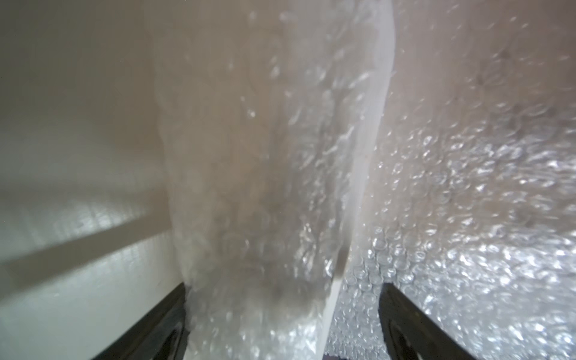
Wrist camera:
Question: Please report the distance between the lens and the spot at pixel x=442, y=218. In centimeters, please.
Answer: 10.1 cm

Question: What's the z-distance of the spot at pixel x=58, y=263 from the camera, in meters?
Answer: 0.082 m

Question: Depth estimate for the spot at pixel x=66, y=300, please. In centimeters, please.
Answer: 8.8 cm

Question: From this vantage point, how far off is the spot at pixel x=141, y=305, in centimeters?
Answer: 11.3 cm

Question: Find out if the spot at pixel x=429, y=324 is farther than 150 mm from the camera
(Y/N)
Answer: N

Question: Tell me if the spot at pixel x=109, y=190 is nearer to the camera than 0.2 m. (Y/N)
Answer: Y

